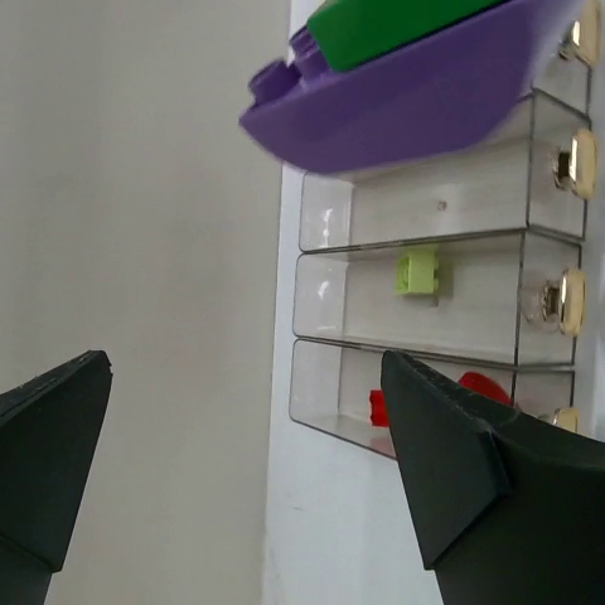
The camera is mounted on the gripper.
Query: To keep a napkin apart from the containers near (448, 202), which side of the photo, left or right, should it be placed on?
Result: Left.
Query: In a left-to-right scan of the image, is the containers near (448, 202) met before or after the midpoint?
Result: After.
